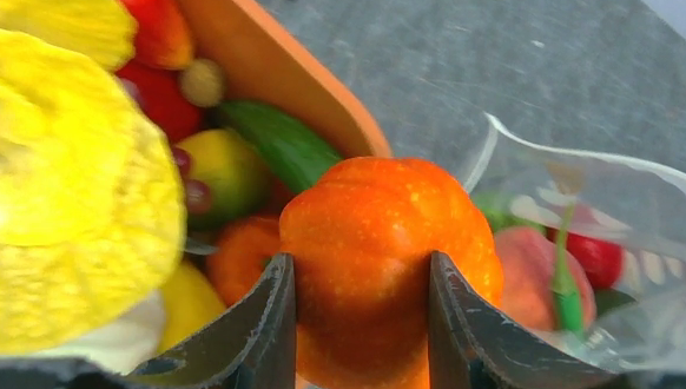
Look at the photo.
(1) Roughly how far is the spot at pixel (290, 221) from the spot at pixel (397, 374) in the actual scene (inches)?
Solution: It comes to 2.1 inches.
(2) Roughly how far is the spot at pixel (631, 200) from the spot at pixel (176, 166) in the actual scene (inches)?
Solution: It comes to 8.5 inches.
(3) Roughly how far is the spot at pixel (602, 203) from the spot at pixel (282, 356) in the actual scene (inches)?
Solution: It comes to 6.9 inches.
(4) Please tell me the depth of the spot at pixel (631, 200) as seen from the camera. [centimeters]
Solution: It's roughly 20.8 centimeters from the lens.
